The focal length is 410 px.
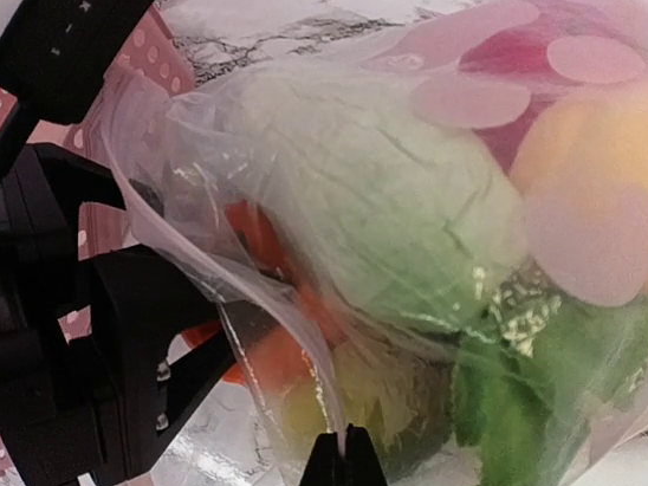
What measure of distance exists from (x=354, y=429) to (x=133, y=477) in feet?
0.211

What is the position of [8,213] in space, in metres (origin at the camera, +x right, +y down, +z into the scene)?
(-0.074, -0.007, 0.076)

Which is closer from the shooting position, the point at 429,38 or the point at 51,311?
the point at 51,311

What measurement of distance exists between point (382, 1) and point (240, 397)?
0.260 m

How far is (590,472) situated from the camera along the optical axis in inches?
6.25

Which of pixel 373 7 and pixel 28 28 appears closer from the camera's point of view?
pixel 28 28

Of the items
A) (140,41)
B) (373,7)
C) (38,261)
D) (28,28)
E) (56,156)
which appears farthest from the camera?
(373,7)

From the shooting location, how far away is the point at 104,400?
0.239ft

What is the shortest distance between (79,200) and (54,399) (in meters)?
0.081

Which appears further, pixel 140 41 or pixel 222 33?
pixel 222 33

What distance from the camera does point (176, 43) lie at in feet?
0.855

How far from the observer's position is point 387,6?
9.40 inches

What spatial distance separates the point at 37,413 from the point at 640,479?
0.265 m

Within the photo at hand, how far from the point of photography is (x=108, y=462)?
3.23 inches

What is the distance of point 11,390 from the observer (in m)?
0.052

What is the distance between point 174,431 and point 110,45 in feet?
0.326

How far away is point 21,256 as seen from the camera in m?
0.071

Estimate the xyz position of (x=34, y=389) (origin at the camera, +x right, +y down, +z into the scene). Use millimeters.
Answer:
(-51, 26, 56)

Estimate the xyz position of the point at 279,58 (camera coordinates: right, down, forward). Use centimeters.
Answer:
(-2.9, -11.7, 24.1)

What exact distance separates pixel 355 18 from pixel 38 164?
0.216m

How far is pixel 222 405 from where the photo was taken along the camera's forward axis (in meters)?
0.198

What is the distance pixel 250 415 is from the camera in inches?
7.67

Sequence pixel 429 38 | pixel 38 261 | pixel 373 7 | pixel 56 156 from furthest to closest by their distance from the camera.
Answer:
1. pixel 373 7
2. pixel 429 38
3. pixel 56 156
4. pixel 38 261
